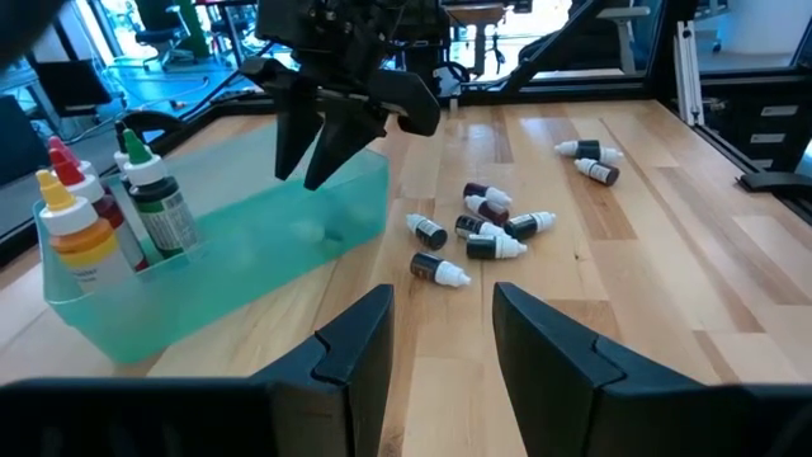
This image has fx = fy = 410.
What is the remaining forward travel for the fingers to reach the green tray @ <277, 227>?
A: 40.3 cm
B: 18.9 cm
-> B
Compute the distance along the gripper's forward axis from the finger tips to the small bottle @ <433, 268>.
A: 8.8 cm
B: 4.1 cm
C: 18.7 cm
D: 40.0 cm
-> C
Is the arm lined up on the green tray @ <277, 227>, give or take 5 cm?
A: No
B: Yes
-> A
